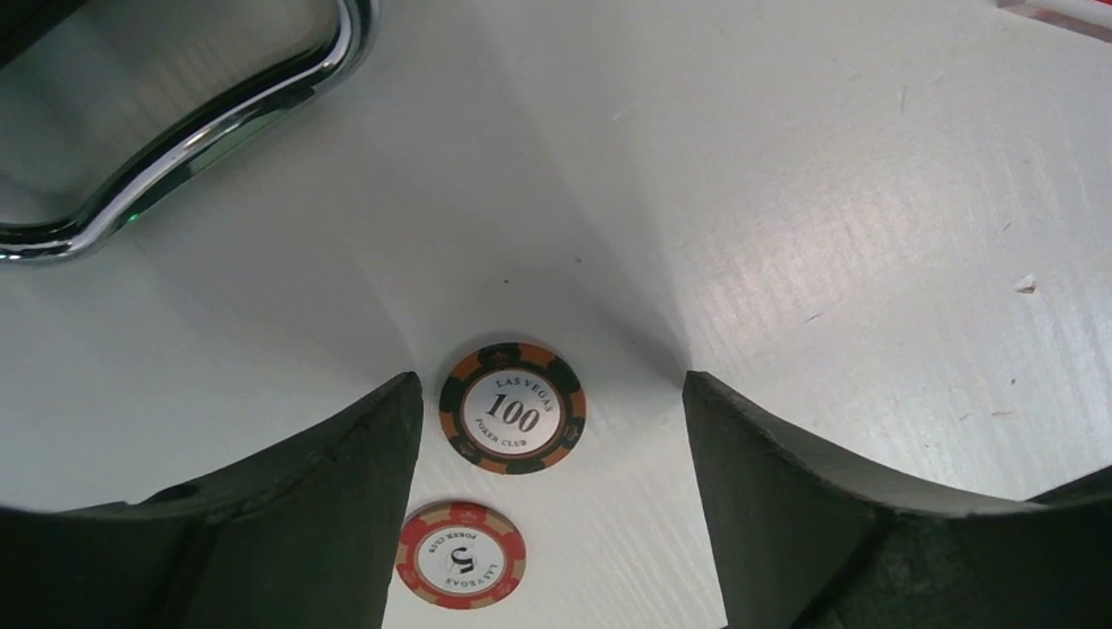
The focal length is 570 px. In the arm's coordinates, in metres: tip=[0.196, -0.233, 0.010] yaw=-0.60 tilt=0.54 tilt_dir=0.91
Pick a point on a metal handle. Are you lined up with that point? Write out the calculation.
Metal handle: at (234, 117)
Going straight down, the gripper lands at: (552, 378)
Error right in the image ≈ -0.067 m
Error up in the image ≈ 0.067 m
Image right, in the arm's axes = (cos(yaw), sin(yaw)) = (cos(-0.60), sin(-0.60)) = (0.825, -0.565)
Image up, in the arm's axes = (-sin(yaw), cos(yaw)) = (0.565, 0.825)
Move = error right × image right + error up × image up = -0.067 × (0.825, -0.565) + 0.067 × (0.565, 0.825) = (-0.017, 0.093) m
Goal = tip + move = (0.196, -0.233) + (-0.017, 0.093) = (0.179, -0.140) m
Length of the move = √((-0.017)² + 0.093²) = 0.095 m
Lined up (within 0.02 m)? 0.095 ≥ 0.02, so no
